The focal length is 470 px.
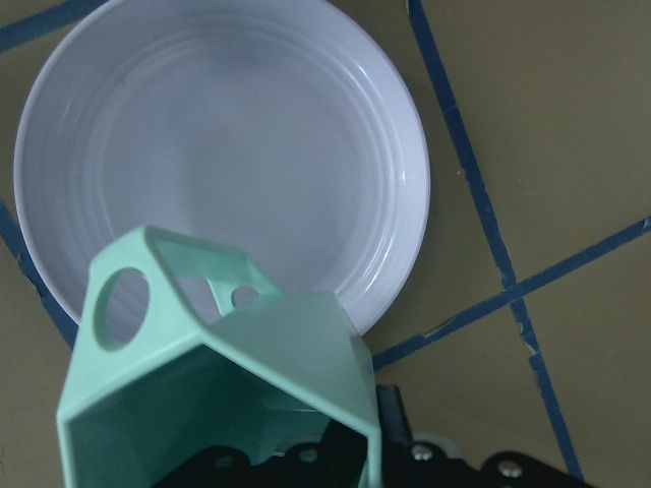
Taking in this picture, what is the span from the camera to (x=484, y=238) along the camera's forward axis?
0.291 m

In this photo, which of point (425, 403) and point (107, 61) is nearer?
point (107, 61)

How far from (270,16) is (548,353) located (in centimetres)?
26.7

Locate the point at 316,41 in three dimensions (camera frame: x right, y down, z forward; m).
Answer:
(-0.007, -0.104, 0.242)

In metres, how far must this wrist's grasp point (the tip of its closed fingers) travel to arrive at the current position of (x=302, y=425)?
0.060

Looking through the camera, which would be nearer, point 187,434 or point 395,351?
point 187,434

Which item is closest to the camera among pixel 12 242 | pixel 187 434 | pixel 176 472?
pixel 176 472

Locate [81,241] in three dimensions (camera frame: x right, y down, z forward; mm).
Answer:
(-130, -1, 246)

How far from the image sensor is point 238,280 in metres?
0.226

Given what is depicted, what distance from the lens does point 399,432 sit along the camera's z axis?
125 mm

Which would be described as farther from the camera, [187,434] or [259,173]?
[259,173]

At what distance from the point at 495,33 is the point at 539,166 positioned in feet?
0.272

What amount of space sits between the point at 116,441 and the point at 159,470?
0.022 meters

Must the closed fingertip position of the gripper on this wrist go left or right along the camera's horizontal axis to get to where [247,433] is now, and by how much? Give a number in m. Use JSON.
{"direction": "left", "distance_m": 0.048}

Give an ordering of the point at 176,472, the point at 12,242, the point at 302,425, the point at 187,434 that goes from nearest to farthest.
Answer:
1. the point at 176,472
2. the point at 187,434
3. the point at 302,425
4. the point at 12,242

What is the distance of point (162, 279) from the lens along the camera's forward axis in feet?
0.474

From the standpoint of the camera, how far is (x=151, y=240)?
0.550 feet

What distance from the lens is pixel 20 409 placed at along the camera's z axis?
0.265 meters

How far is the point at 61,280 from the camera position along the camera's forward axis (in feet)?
0.795

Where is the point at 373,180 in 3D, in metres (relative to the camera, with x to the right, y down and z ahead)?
(0.025, -0.036, 0.268)

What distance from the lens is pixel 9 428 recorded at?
0.266m

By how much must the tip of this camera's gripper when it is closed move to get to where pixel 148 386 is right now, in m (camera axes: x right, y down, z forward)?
(-0.077, -0.007, 0.008)

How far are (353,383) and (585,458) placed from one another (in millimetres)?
276

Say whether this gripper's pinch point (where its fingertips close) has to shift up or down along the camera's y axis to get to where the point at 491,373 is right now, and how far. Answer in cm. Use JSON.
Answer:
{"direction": "down", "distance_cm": 2.7}

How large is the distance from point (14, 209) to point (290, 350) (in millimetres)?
193

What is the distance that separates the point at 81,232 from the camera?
0.246 m

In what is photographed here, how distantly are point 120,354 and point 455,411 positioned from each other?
0.235m
